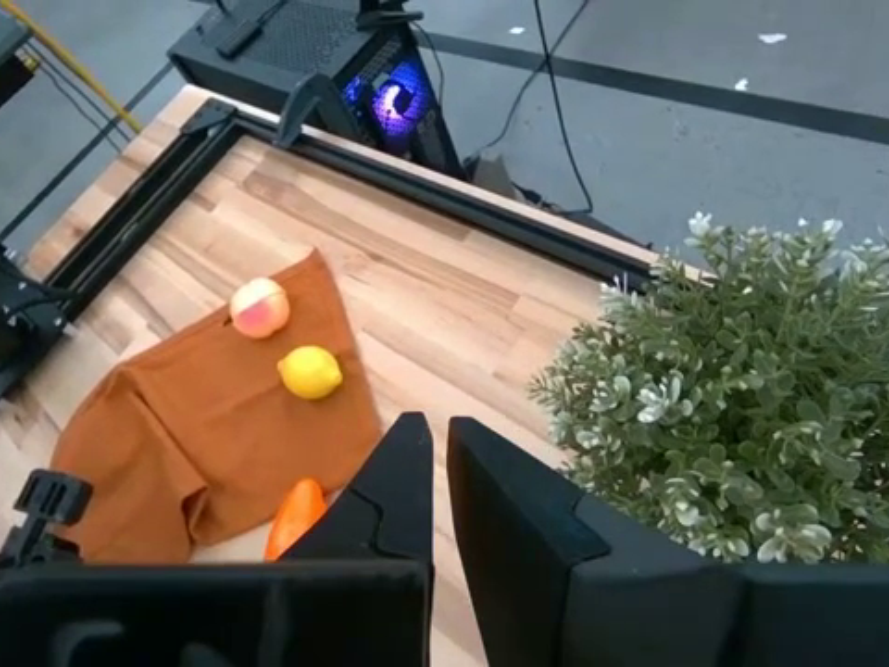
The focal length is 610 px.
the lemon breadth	45 millimetres.
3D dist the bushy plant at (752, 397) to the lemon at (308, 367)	330 millimetres.
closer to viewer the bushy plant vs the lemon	The bushy plant.
